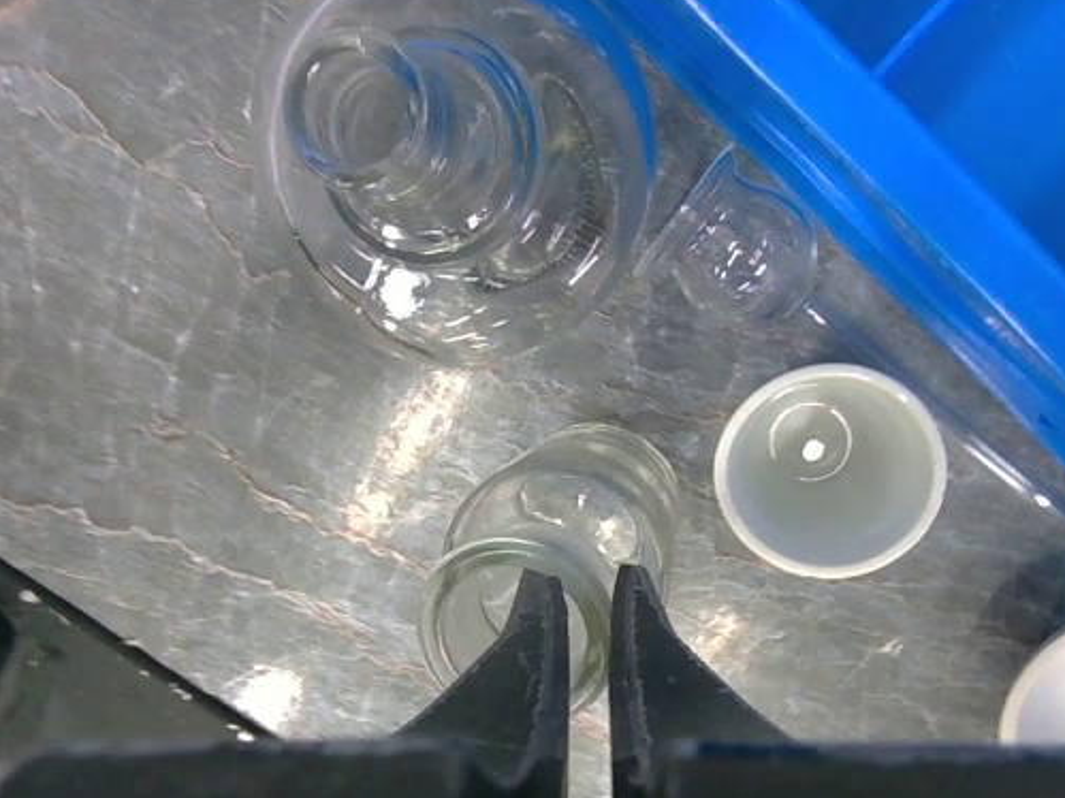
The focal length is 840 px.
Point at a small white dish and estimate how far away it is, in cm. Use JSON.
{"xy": [829, 470], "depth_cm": 20.1}
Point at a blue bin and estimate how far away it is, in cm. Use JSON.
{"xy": [1046, 139], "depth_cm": 18.0}
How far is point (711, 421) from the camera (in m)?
0.207
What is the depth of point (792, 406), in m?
0.194
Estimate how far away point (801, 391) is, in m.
0.177
